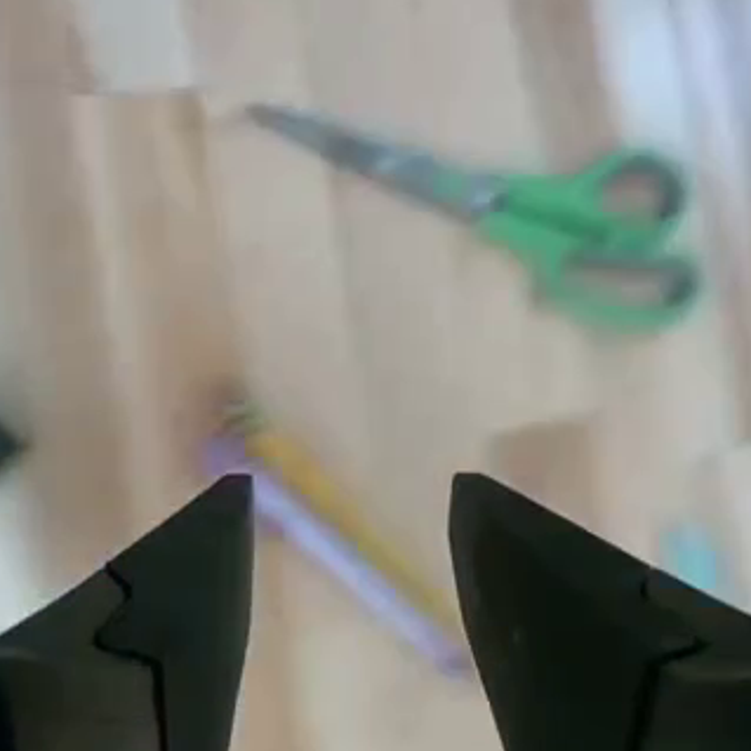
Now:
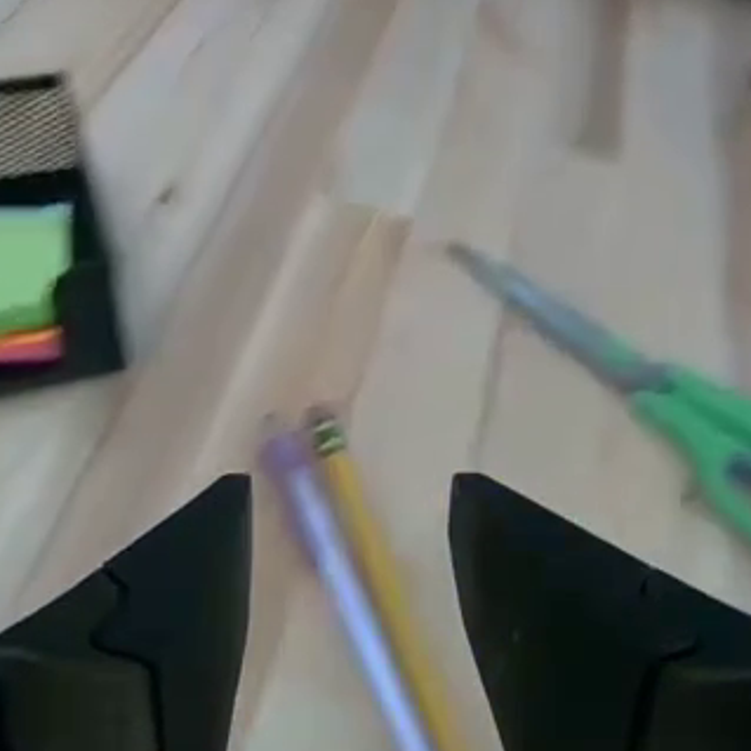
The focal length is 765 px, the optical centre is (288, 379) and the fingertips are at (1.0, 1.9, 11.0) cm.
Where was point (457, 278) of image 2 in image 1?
[269, 143]
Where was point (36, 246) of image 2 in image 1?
out of view
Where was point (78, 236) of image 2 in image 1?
out of view
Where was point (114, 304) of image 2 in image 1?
out of view
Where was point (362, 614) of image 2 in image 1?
[344, 557]
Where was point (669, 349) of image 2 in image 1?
[488, 144]
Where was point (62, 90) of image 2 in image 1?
out of view
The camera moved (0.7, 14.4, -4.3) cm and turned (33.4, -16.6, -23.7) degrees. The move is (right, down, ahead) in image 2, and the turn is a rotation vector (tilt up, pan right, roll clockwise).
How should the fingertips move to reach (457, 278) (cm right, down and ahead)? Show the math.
Same point in image 1: (269, 143)
Lens distortion: small
Corrected for the turn = (269, 143) rotated by (-33.4, 16.6, 23.7) degrees = (501, 654)
Parallax in y = 654 - 278 = 376 px
Pixels from centre = 654 - 379 = 275 px
Depth = (focal length * move down - pixels from centre * move ahead) / parallax = (765 * 14.4 - 275 * (-4.3)) / 376 = (11016 - (-1182.5)) / 376 = 12198.5 / 376 = 32.4 cm
Right of the camera = (x - centre x) * depth / focal length = (457 - 288) * 32.4 / 765 = 7.2 cm
Down from the camera = (y - centre y) * depth / focal length = (278 - 379) * 32.4 / 765 = -4.3 cm
From the fingertips = (right, down, depth) - fingertips = (7.2, -4.3, 32.4) - (1.0, 1.9, 11.0) = (6.2, -6.2, 21.4) cm
Would the fingertips close on that exact spot? no
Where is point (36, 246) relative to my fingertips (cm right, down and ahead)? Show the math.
Same point in image 1: out of view, so can't triangulate
Depth ~ 29.0 cm
Right of the camera = (x - centre x) * depth / focal length = (36 - 288) * 29.0 / 765 = -9.6 cm
Down from the camera = (y - centre y) * depth / focal length = (246 - 379) * 29.0 / 765 = -5.0 cm
From the fingertips = (right, down, depth) - fingertips = (-9.6, -5.0, 29.0) - (1.0, 1.9, 11.0) = (-10.6, -6.9, 18.0) cm
Would the fingertips close on that exact spot? no
